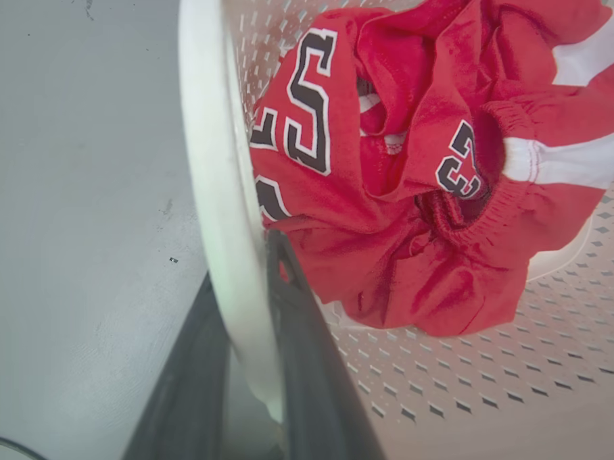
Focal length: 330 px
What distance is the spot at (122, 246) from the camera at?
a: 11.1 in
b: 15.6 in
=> b: 15.6 in
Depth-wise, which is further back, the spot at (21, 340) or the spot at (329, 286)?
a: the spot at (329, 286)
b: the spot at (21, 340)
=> b: the spot at (21, 340)
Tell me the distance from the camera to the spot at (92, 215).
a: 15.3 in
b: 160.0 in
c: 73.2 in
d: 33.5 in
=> a: 15.3 in
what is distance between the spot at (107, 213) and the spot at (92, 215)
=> 0.7 in
